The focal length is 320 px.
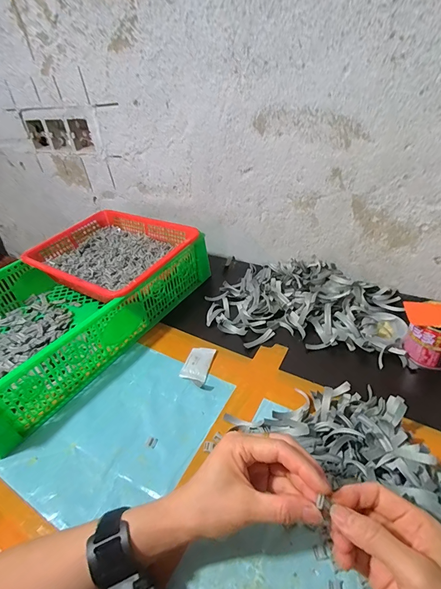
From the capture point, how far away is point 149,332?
58.0 cm

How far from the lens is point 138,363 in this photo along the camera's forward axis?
20.30 inches

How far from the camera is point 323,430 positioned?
1.234 feet

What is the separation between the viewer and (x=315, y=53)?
461mm

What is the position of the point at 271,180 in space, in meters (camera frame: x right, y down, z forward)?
(0.095, -0.211, 0.601)

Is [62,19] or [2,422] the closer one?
[2,422]

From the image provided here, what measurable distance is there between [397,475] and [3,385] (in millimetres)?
451

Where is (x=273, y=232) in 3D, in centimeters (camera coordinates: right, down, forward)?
(10.8, -12.7, 66.3)

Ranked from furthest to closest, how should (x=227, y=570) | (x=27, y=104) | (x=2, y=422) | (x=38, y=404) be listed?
(x=27, y=104) → (x=38, y=404) → (x=2, y=422) → (x=227, y=570)

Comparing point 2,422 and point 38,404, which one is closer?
point 2,422

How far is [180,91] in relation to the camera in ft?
1.945

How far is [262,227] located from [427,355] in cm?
37.3

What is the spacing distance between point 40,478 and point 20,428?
0.078 meters

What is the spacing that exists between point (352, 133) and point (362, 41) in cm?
11.1

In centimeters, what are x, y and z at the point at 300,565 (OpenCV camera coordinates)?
(7.4, 24.9, 29.9)

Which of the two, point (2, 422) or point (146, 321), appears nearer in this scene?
point (2, 422)

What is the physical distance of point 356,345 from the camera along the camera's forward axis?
0.499 m

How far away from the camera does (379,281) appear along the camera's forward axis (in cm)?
60.0

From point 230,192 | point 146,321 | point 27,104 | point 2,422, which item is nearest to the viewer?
point 2,422

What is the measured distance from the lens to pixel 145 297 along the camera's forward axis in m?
0.560

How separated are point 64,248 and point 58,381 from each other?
1.090 feet

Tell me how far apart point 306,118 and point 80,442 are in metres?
0.574

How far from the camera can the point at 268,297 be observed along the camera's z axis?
1.948 feet
